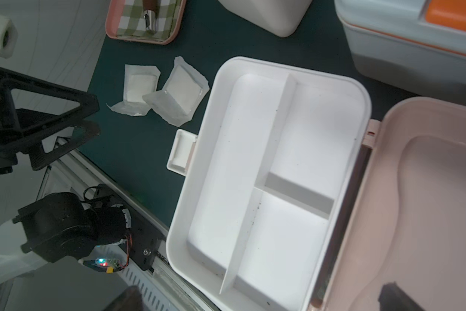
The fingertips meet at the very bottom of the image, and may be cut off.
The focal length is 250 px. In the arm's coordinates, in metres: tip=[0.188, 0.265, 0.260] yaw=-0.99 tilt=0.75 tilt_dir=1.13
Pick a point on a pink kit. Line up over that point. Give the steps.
Pink kit: at (267, 191)
Where the gripper would land: (322, 249)
Gap right in the image ≈ -0.054 m
Gap up in the image ≈ 0.045 m
Image right, in the arm's axes = (cos(yaw), sin(yaw)) = (cos(-0.99), sin(-0.99)) = (0.549, -0.836)
Image up, in the arm's axes = (-sin(yaw), cos(yaw)) = (0.836, 0.549)
Move = gap right × image right + gap up × image up = -0.054 × (0.549, -0.836) + 0.045 × (0.836, 0.549) = (0.008, 0.070) m
Target = tip + move = (0.188, 0.265) + (0.008, 0.070) = (0.196, 0.335) m
Distance to move = √(0.008² + 0.070²) = 0.070 m
Lined up before the move (within 0.02 m)? 0.070 ≥ 0.02, so no
